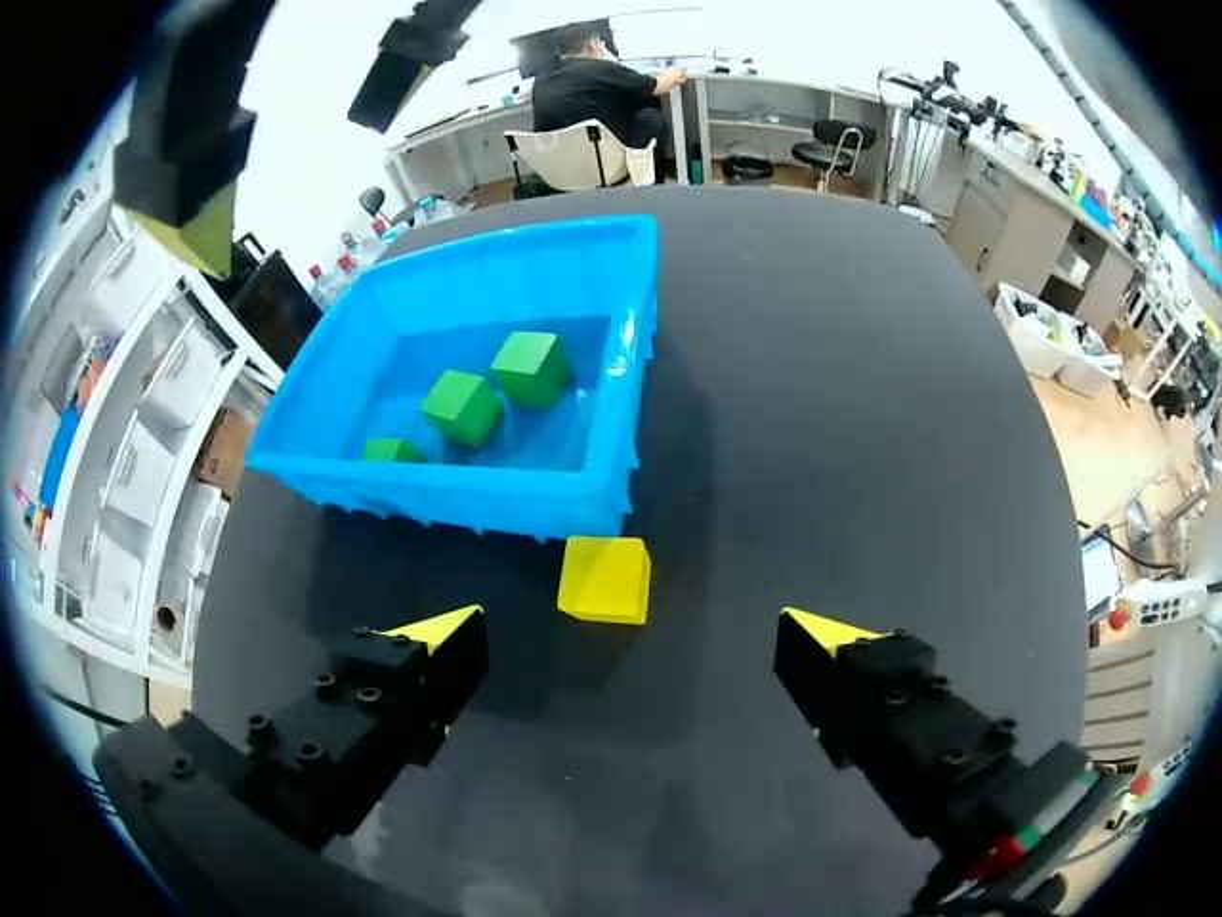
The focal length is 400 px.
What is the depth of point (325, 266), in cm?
132.4
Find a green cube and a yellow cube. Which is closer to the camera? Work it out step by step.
Green cube: pixel (464, 409), depth ≈ 19.3 cm
Yellow cube: pixel (604, 577), depth ≈ 14.5 cm
Depths: 14.5 < 19.3
Answer: yellow cube
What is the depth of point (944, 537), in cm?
15.7
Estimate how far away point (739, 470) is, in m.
0.193
